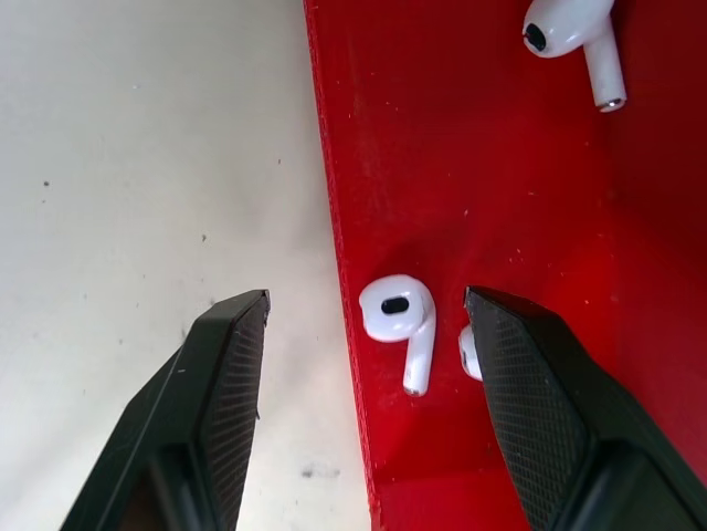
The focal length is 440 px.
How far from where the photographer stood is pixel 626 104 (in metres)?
0.104

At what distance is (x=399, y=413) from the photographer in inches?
4.88

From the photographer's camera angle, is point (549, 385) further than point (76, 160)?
No

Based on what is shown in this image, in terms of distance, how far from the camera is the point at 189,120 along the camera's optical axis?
0.405 ft

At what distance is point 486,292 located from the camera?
0.332 feet

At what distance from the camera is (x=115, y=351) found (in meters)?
0.135

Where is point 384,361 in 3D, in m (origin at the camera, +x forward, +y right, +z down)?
(0.123, 0.011, 0.028)

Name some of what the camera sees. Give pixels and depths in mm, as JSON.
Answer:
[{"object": "earbuds", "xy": [396, 311], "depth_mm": 108}]

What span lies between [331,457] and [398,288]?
63 millimetres

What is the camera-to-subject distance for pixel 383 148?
116 millimetres

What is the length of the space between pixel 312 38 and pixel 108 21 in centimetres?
5.9

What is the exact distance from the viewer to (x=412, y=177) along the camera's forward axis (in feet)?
0.382

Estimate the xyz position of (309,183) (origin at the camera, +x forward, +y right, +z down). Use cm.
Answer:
(12.5, -1.0, -2.3)

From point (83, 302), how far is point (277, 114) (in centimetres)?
8.3

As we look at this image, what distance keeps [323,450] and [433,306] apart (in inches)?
2.36

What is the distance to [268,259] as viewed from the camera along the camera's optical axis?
129mm

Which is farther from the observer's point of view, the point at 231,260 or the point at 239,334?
the point at 231,260
